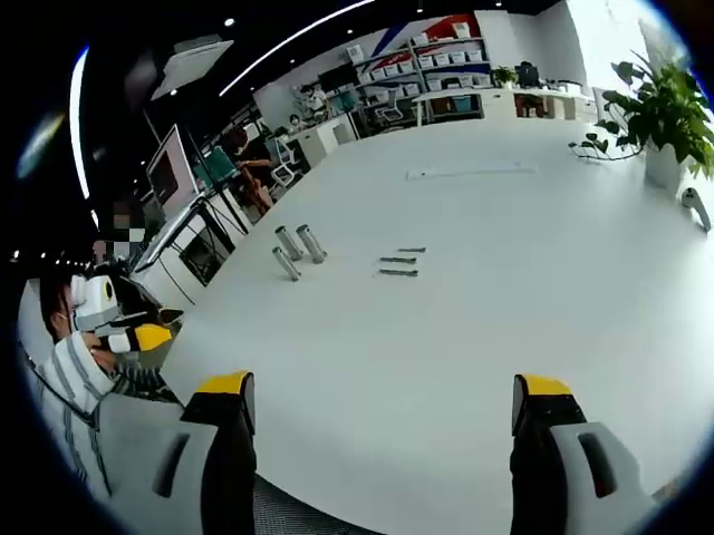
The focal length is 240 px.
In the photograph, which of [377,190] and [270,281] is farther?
[377,190]

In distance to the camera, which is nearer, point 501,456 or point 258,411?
point 501,456

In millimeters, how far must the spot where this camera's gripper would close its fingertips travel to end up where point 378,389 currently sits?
93

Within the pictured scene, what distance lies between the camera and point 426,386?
0.193 m

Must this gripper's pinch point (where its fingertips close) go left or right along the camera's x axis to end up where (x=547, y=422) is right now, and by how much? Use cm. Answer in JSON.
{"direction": "right", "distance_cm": 5.5}

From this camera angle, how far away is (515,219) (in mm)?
296

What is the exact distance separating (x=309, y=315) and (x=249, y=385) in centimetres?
21.3

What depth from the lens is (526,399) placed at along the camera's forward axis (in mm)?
69

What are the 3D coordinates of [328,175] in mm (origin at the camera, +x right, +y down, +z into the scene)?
(-134, -302, 676)

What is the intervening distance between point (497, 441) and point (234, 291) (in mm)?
469

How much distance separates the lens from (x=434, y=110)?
11.190ft

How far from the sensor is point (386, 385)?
0.206 meters

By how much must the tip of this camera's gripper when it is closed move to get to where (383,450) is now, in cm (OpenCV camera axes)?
(0.5, 9.0, 3.7)

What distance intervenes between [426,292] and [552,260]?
0.167 m

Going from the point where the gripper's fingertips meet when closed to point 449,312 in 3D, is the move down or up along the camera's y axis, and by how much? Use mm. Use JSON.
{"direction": "up", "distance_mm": 21}

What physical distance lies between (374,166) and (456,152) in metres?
0.225

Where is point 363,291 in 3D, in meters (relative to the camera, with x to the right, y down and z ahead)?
(-0.012, 0.022, 0.299)

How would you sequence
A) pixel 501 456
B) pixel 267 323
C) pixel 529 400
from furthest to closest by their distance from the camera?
pixel 267 323 > pixel 501 456 > pixel 529 400

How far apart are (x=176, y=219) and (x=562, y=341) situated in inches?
30.85

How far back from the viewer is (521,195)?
1.071 feet

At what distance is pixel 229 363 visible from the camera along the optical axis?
0.284 m

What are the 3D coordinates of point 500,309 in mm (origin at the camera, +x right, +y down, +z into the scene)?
(131, 36, 217)

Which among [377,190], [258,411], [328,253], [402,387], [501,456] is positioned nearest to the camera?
[501,456]

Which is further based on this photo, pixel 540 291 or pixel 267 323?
pixel 267 323

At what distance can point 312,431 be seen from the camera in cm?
19.0

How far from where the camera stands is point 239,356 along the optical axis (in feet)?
0.947

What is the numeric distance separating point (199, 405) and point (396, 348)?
0.632 feet
